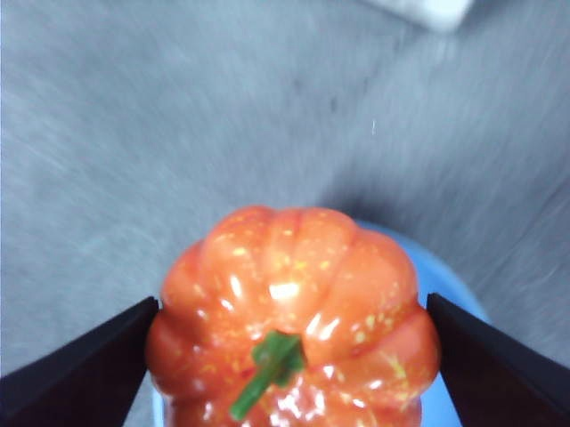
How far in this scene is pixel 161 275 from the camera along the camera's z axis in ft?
0.73

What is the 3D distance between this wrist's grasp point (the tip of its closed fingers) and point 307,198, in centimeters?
10.8

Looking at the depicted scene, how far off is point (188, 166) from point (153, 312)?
0.13 meters

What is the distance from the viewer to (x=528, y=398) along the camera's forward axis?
7.6 cm

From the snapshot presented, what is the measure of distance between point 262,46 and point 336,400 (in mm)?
209

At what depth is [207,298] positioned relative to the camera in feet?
0.32

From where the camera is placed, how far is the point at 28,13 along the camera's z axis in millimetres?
255

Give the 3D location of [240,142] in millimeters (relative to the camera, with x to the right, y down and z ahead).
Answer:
(-30, -40, 232)

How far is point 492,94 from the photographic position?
0.23m

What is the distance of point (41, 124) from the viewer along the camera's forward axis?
9.53 inches

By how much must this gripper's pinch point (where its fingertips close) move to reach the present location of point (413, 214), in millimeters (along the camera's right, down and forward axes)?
(65, -28, 96)

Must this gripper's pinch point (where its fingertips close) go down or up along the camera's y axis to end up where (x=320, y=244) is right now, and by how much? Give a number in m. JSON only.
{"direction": "up", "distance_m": 0.022}

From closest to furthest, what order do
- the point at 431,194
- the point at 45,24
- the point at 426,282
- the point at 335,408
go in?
1. the point at 335,408
2. the point at 426,282
3. the point at 431,194
4. the point at 45,24

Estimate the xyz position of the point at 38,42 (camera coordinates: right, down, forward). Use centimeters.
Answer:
(-15.8, -10.6, 25.1)

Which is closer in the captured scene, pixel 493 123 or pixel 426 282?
pixel 426 282

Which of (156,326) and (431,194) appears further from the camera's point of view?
(431,194)

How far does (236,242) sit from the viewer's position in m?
0.10

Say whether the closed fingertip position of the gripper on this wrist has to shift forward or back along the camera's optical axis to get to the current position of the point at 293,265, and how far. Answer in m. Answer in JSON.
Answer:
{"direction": "back", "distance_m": 0.029}

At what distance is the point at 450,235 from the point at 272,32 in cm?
15.6

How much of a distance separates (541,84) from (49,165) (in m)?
0.29

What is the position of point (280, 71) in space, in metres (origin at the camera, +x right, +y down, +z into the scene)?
(-0.007, -0.083, 0.237)

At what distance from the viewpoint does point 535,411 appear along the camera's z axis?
0.243 ft

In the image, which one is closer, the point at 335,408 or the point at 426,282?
the point at 335,408

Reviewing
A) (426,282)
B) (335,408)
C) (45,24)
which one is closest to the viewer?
(335,408)

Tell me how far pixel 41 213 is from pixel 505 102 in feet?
0.89

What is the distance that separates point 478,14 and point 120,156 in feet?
0.74

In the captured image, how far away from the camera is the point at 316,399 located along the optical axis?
86 mm
